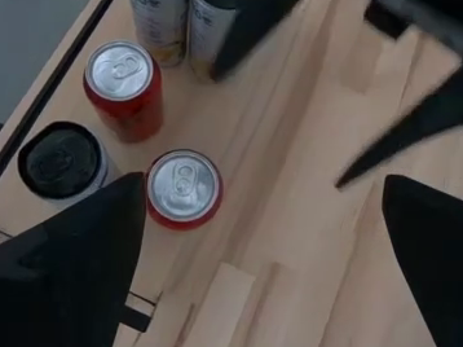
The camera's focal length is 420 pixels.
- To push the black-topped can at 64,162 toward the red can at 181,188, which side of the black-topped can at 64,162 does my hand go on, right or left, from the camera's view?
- Left.
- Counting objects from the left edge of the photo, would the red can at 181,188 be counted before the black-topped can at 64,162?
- No.
